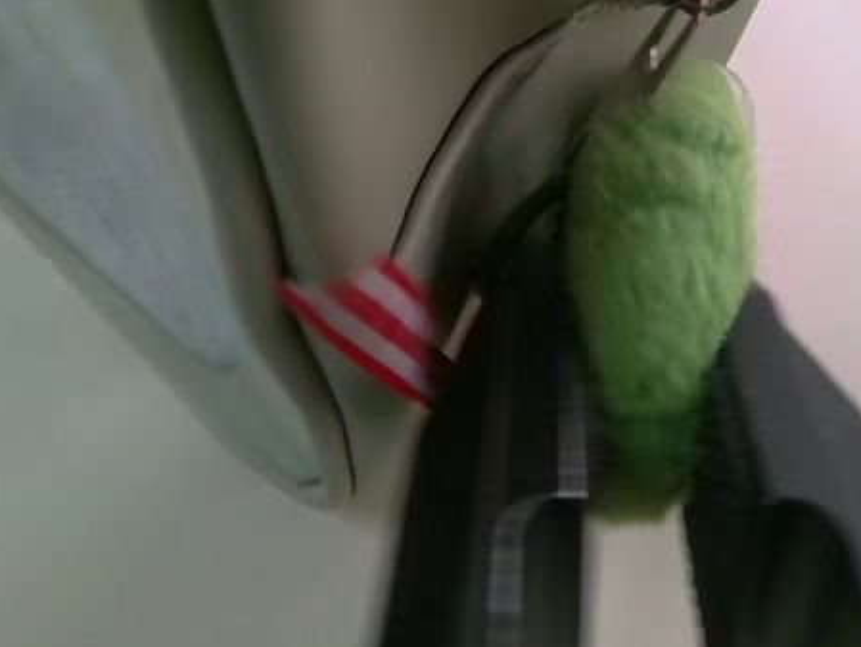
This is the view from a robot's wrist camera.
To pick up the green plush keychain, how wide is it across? roughly 0.6 in
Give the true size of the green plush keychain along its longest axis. I'd put the green plush keychain at 1.6 in.
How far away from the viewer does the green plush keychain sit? That's 2.7 in.
